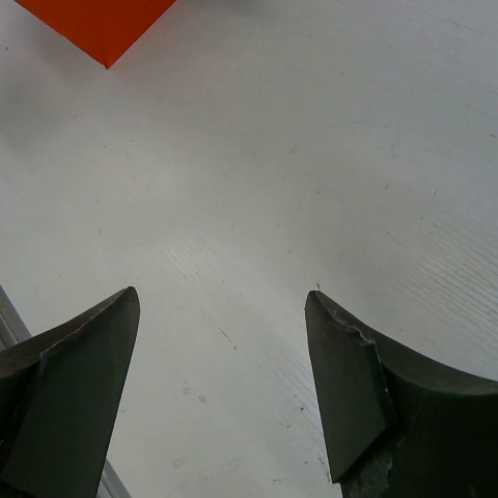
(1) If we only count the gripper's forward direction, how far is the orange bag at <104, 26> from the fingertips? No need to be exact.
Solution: 34cm
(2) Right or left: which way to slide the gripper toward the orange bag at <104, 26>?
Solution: Left
